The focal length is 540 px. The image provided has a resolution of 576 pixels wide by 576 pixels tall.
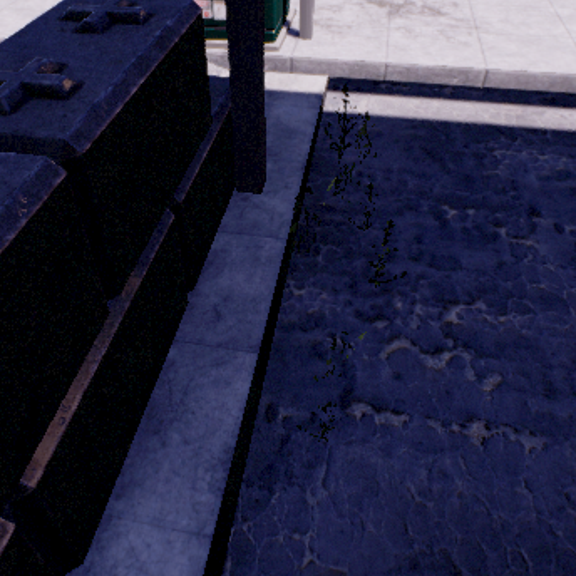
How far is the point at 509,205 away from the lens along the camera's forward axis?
5788mm

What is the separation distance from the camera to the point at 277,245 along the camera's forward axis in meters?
4.68

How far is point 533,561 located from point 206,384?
234 centimetres

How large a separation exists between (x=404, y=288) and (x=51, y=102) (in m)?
3.53

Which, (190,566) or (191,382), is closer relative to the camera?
(190,566)

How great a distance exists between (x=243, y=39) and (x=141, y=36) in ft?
4.48

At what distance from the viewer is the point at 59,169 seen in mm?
2081

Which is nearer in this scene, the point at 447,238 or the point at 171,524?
the point at 171,524

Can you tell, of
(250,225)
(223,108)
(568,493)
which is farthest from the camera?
(250,225)

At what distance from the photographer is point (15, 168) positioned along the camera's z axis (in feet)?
6.56

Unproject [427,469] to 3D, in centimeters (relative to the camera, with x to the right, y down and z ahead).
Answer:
(97, 126, 396)

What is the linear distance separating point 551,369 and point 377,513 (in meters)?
1.89

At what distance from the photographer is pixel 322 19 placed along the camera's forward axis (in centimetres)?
792

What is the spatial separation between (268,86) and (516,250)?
12.1 ft

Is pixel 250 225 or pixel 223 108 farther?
pixel 250 225

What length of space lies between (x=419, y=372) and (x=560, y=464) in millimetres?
1122

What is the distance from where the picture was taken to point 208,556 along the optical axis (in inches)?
117

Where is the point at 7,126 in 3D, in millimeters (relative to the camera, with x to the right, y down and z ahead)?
(-1226, -709, 2221)

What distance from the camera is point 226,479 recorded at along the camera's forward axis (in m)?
3.24

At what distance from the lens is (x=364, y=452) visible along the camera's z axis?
4.03 m

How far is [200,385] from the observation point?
12.0 ft

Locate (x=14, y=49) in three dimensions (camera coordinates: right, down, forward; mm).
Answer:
(-1532, -1337, 2811)

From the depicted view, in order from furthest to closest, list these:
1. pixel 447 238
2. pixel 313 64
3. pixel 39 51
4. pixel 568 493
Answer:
pixel 313 64, pixel 447 238, pixel 568 493, pixel 39 51
